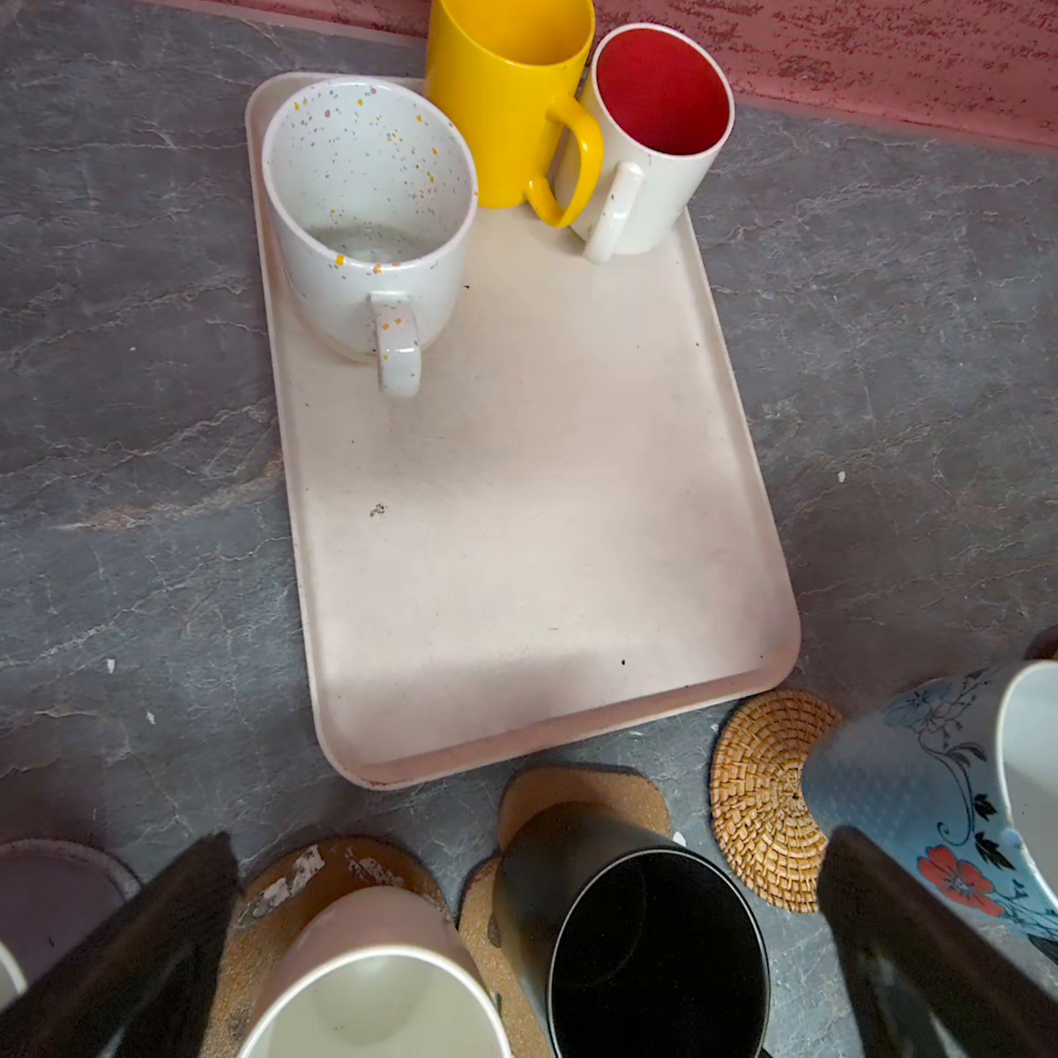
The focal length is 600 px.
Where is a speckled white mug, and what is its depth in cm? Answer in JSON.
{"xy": [370, 214], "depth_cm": 33.3}
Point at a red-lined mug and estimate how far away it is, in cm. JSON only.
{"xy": [659, 129], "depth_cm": 36.8}
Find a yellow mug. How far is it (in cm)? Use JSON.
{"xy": [502, 91], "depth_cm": 29.2}
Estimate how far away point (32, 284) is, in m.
0.305
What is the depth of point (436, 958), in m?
0.176
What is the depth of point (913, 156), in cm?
48.9
